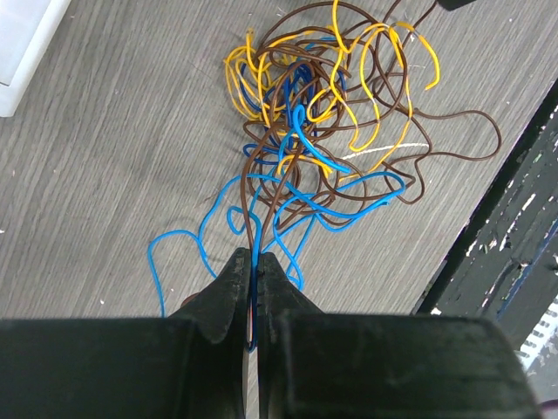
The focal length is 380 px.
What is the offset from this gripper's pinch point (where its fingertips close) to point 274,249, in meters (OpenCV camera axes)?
(0.007, 0.008, 0.110)

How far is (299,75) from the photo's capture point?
0.224 m

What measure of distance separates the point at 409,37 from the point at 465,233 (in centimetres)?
15.1

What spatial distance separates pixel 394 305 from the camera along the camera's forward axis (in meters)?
0.297

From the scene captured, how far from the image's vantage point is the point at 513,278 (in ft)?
1.040

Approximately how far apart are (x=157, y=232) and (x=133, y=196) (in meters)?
0.027

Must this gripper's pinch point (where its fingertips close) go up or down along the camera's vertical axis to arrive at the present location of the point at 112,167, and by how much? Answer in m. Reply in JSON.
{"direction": "up", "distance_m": 0.044}

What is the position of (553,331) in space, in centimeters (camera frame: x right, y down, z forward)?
(24.1, 10.7, 34.3)

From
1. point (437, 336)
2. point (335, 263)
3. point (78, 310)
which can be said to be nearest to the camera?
point (437, 336)

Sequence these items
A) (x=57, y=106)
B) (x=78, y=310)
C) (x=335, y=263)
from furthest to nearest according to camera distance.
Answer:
(x=335, y=263)
(x=78, y=310)
(x=57, y=106)

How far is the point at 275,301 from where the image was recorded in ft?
0.302

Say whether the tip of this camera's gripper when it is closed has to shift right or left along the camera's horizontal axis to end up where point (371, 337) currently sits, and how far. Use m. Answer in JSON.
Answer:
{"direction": "right", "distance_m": 0.019}

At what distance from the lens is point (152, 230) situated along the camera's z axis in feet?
0.770

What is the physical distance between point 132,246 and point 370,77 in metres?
0.185

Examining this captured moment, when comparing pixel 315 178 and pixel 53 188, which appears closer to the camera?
pixel 53 188

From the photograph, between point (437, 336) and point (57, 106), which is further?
point (57, 106)

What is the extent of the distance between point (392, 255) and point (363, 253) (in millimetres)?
24

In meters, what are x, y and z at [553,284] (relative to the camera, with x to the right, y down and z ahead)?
(0.230, 0.063, 0.327)

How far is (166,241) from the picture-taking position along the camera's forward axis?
0.239 meters

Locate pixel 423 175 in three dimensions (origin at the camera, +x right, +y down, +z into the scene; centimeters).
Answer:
(10.1, -2.4, 27.2)

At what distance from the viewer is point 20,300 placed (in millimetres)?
226

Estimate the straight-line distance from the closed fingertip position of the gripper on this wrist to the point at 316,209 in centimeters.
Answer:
11.3

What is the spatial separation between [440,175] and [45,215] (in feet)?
0.861

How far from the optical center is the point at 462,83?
259 millimetres

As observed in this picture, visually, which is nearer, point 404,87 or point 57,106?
point 57,106

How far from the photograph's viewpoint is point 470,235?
299mm

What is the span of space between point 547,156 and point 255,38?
0.776 feet
